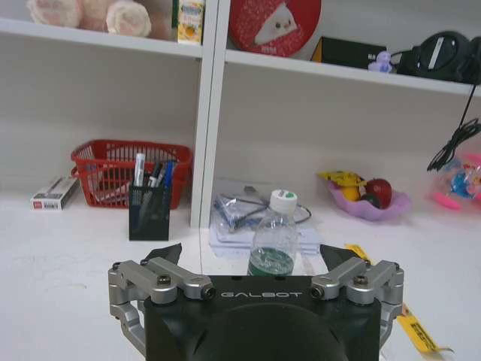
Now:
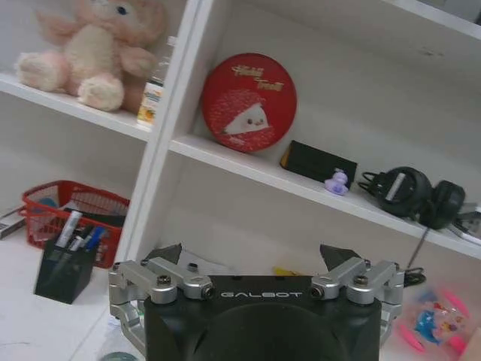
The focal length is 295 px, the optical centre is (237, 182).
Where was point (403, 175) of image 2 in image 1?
[442, 39]
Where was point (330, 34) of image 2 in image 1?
out of view
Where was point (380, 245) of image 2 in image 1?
[408, 127]
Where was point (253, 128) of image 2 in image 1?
[282, 31]
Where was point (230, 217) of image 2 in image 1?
[268, 136]
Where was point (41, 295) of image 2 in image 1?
[137, 240]
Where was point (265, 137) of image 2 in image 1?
[296, 39]
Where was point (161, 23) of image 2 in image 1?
out of view
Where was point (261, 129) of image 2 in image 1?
[291, 31]
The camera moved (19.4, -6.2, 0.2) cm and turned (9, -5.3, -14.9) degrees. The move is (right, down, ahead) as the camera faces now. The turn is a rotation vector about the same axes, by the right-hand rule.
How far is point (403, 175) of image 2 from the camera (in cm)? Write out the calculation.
Match in image 1: (442, 39)
Lens distortion: small
With the camera's turn undone = (442, 39) rotated by (-9, 5.3, 14.9) degrees = (499, 145)
Parallax in x = 499 - 403 = 96 px
Pixels from centre = 499 - 237 = 262 px
Depth = (focal length * move right - pixels from centre * move ahead) / parallax = (295 * 19.4 - 262 * 0.2) / 96 = (5723 - 52.4) / 96 = 5670.6 / 96 = 59.1 cm
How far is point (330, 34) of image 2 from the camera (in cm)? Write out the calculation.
Match in image 1: out of view, so can't triangulate
Depth ~ 68.5 cm
